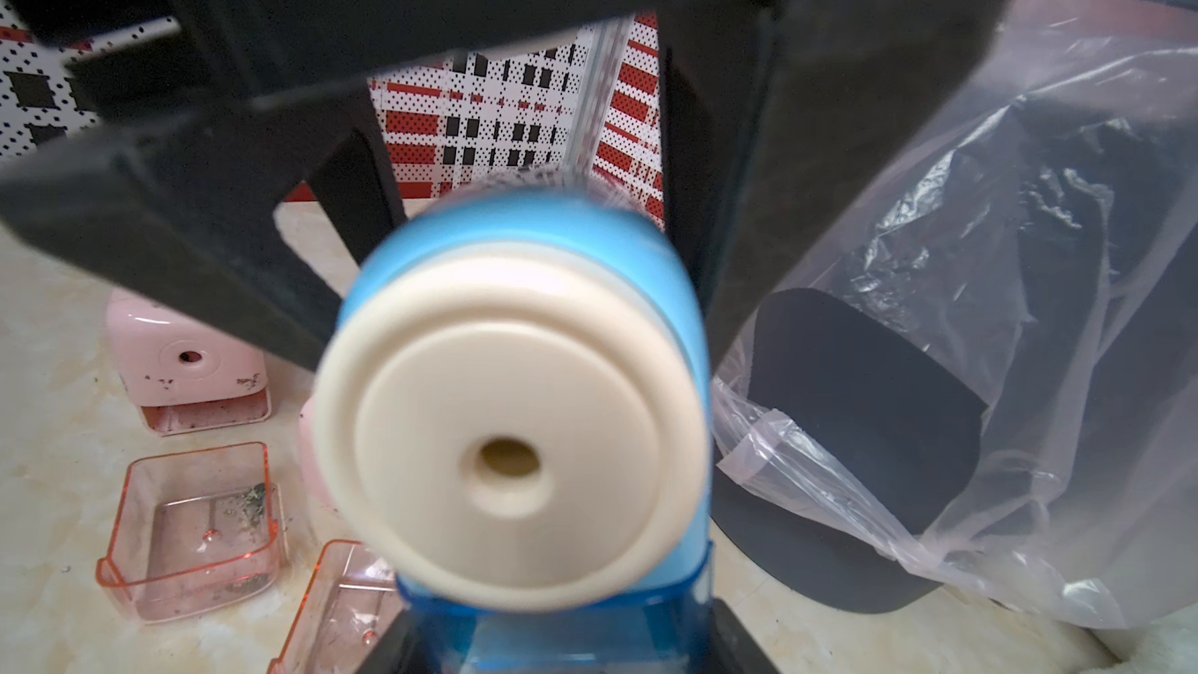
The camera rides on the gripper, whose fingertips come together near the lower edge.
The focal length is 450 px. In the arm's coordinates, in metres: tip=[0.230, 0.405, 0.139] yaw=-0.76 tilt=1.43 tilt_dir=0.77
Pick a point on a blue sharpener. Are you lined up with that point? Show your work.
Blue sharpener: at (515, 440)
Spot straight below the gripper: (561, 640)
Offset right in the picture ≈ -0.021 m
Offset up in the picture ≈ -0.007 m (as if seen from straight overhead; perspective puts the point's pixel above the landing spot)
Picture right, in the arm's axes = (cos(yaw), sin(yaw)) = (cos(-0.76), sin(-0.76)) = (0.725, -0.689)
Picture up, in the arm's axes = (-sin(yaw), cos(yaw)) = (0.689, 0.725)
Move = offset right · picture right + offset up · picture up = -0.021 · (0.725, -0.689) + (-0.007) · (0.689, 0.725) = (-0.020, 0.009) m
Goal = tip + move = (0.230, 0.405) + (-0.020, 0.009) = (0.210, 0.414) m
Distance to move = √((-0.020)² + 0.009²) = 0.022 m
Lined up (within 0.02 m)? 0.022 ≥ 0.02, so no
